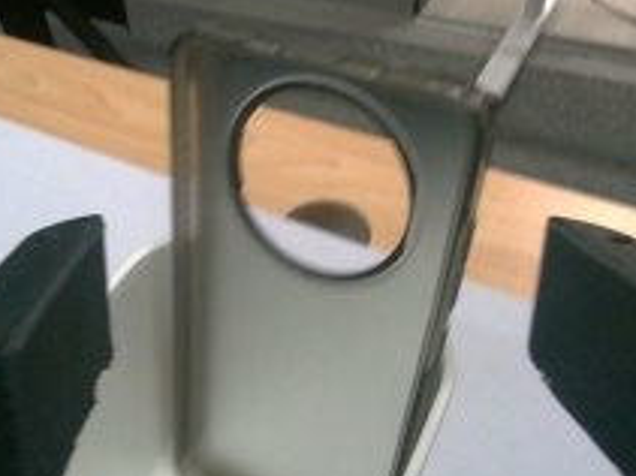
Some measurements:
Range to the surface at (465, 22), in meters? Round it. 1.67 meters.
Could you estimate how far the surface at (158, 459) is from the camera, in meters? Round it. It's about 0.24 meters away.
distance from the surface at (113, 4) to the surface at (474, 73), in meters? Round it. Around 0.82 meters.
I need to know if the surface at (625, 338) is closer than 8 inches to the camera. Yes.
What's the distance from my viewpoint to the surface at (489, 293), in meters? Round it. Estimated at 0.30 meters.
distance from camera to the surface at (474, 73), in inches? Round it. I'd say 60 inches.
